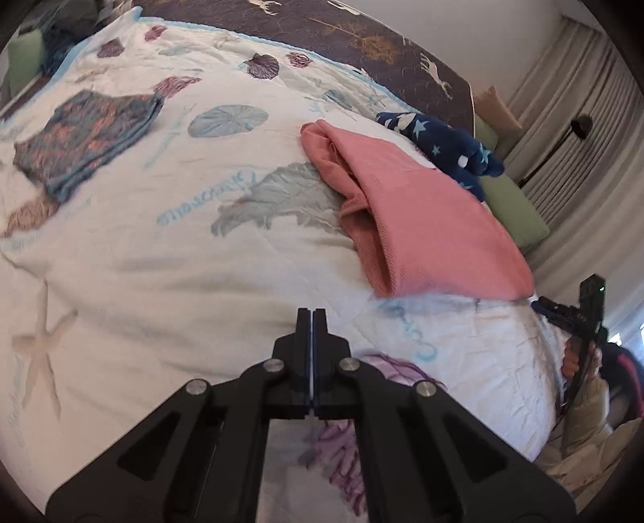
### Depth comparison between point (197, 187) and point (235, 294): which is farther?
Point (197, 187).

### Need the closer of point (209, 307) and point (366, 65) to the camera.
Point (209, 307).

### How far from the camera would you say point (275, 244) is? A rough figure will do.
6 inches.

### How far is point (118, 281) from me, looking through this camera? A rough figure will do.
5 inches.

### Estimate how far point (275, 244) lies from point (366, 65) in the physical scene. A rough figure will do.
40 inches.

